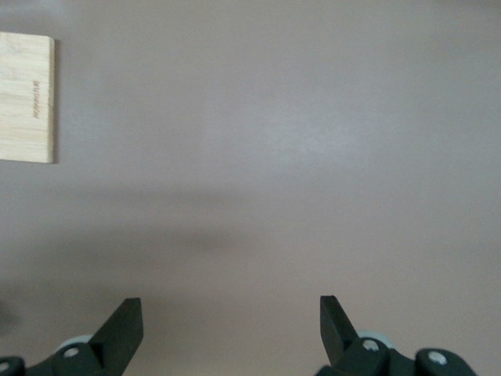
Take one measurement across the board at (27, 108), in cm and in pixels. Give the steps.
Physical size ≈ 23.7 cm
Endpoints: (27, 34), (27, 160)
Apparent size = 160 - 34 = 126 px
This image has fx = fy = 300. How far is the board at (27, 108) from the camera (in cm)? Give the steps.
Distance from the camera = focal length · physical size / apparent size = 300 · 23.7 / 126 = 56.4 cm
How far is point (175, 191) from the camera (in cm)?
60.7
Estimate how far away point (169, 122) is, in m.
0.593
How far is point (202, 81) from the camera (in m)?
0.584
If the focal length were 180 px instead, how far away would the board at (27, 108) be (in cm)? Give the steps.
Distance from the camera = focal length · physical size / apparent size = 180 · 23.7 / 126 = 33.9 cm
